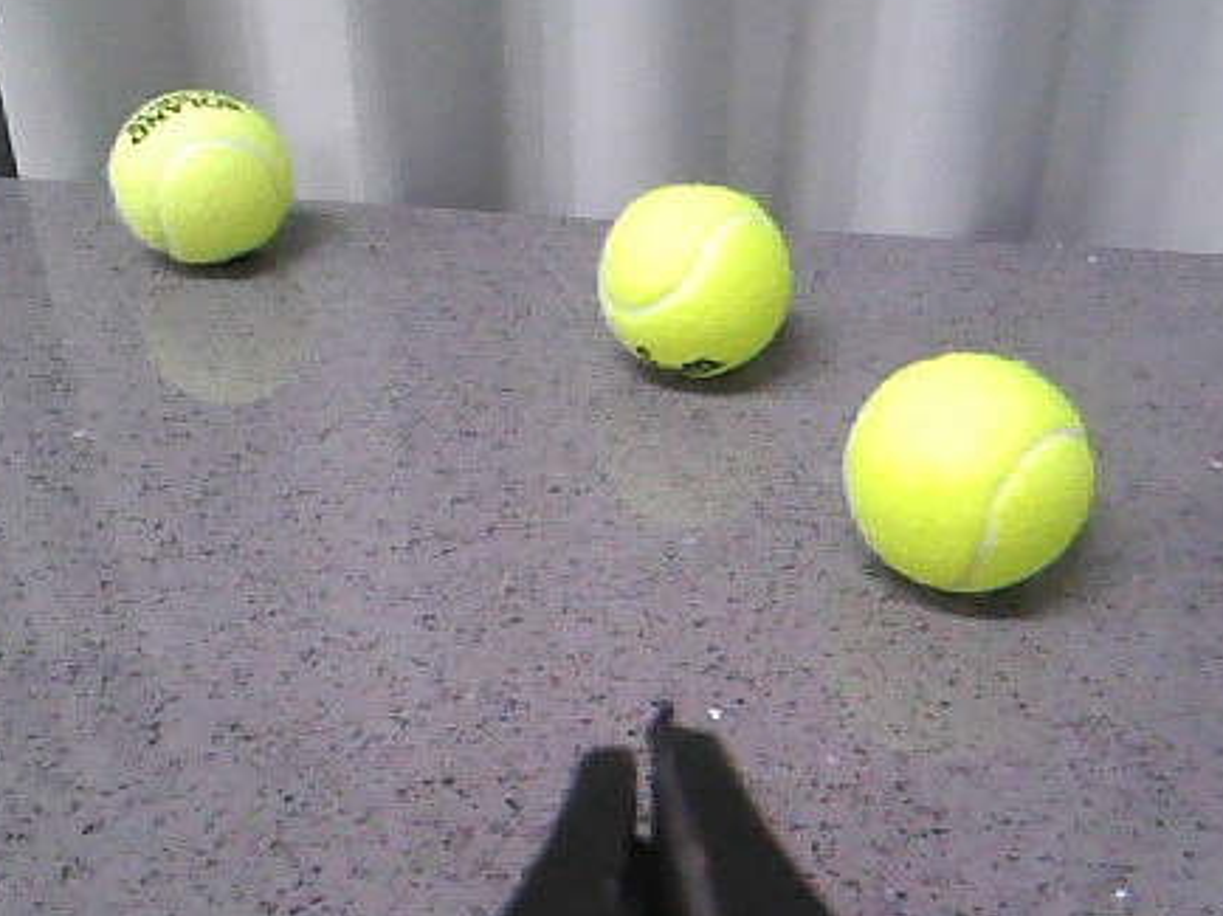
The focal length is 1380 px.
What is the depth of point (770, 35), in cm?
59.1
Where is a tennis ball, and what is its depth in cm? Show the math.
Location: (965, 455)
Edge pixels: (843, 472), (1091, 472)
Size in pixels = 1091 - 843 = 248 px
Physical size ≈ 6.5 cm
Distance from the camera = focal length * physical size / size in pixels = 1380 * 6.5 / 248 = 36.2 cm
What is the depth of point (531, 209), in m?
0.65
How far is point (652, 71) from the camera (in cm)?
58.6
